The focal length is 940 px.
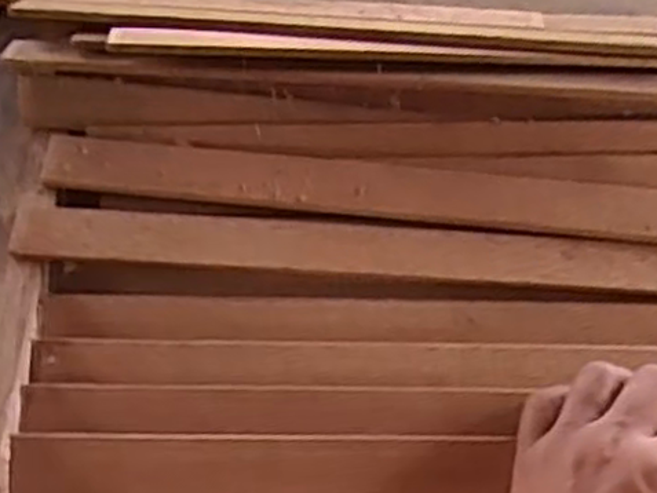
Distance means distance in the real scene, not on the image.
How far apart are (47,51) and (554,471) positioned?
1.137 ft

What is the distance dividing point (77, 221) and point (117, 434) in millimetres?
116

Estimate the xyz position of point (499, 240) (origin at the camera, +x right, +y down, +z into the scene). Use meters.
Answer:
(0.092, -0.003, 0.503)

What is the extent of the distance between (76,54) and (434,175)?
20.8cm

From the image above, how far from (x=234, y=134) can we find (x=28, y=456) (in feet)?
0.650

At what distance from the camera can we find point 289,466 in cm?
45.7

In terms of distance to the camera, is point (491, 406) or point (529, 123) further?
point (529, 123)

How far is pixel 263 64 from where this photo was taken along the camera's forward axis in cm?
51.3

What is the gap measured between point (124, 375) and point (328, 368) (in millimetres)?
102

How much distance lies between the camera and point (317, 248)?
49.7 centimetres

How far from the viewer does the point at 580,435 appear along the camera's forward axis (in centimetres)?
41.9

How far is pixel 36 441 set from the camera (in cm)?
45.6

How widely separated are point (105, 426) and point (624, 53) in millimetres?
344

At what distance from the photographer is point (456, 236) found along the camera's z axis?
50.3cm

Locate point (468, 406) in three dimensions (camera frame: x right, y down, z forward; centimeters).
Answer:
(6.9, 7.9, 46.0)

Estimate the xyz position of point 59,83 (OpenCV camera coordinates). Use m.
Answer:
(-0.148, -0.090, 0.526)

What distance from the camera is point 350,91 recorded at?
521 mm

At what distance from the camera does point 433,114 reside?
0.524 m

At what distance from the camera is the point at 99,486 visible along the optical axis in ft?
1.483

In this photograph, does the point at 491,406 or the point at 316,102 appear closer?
the point at 491,406
